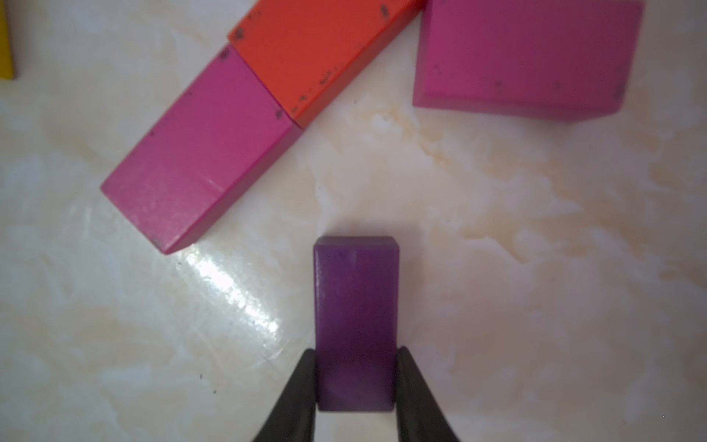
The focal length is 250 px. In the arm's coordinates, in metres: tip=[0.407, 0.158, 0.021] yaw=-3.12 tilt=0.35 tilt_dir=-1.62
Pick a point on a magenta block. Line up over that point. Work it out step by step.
Magenta block: pixel (224, 131)
Spot straight below the gripper: (351, 363)
Error right in the image ≈ -0.040 m
Error up in the image ≈ 0.079 m
Image right, in the arm's axes = (cos(yaw), sin(yaw)) = (cos(-3.12), sin(-3.12)) = (-1.000, -0.022)
Image up, in the arm's axes = (-sin(yaw), cos(yaw)) = (0.022, -1.000)
Move = error right × image right + error up × image up = -0.040 × (-1.000, -0.022) + 0.079 × (0.022, -1.000) = (0.042, -0.078) m
New position = tip + move = (0.407, 0.158) + (0.042, -0.078) = (0.449, 0.080) m
Distance to move = √(0.042² + (-0.078)²) = 0.089 m
Lined up before the move (within 0.02 m)? 0.089 ≥ 0.02, so no
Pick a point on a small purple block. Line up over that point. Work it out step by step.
Small purple block: pixel (357, 263)
Spot straight below the gripper: (351, 363)
Error right in the image ≈ 0.001 m
Error up in the image ≈ 0.040 m
Image right, in the arm's axes = (cos(yaw), sin(yaw)) = (cos(-3.12), sin(-3.12)) = (-1.000, -0.022)
Image up, in the arm's axes = (-sin(yaw), cos(yaw)) = (0.022, -1.000)
Move = error right × image right + error up × image up = 0.001 × (-1.000, -0.022) + 0.040 × (0.022, -1.000) = (0.000, -0.040) m
New position = tip + move = (0.407, 0.158) + (0.000, -0.040) = (0.407, 0.118) m
Distance to move = √(0.000² + (-0.040)²) = 0.040 m
Lined up before the move (within 0.02 m)? 0.040 ≥ 0.02, so no
